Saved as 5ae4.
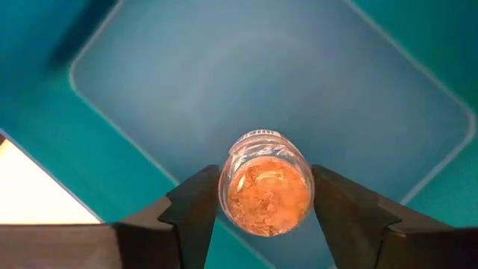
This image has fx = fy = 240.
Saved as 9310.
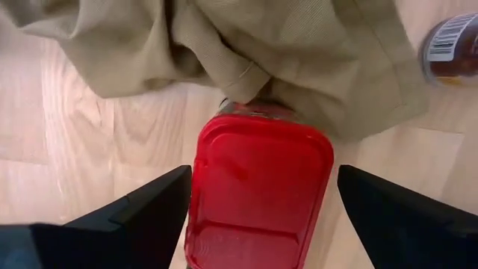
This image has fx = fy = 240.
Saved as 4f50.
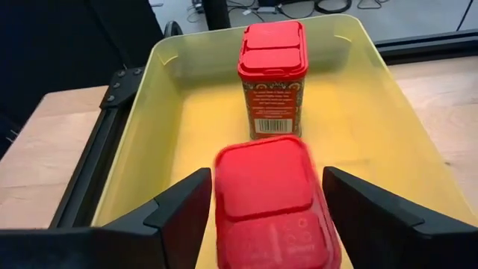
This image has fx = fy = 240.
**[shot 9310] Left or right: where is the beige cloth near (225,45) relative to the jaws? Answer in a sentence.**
Pretty sure it's left.

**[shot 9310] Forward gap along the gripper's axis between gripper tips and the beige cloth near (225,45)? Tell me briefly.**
0.7 inches ahead.

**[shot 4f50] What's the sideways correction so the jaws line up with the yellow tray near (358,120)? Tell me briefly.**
Something like 3.9 inches right.

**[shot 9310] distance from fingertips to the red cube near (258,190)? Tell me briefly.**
1.2 inches away.

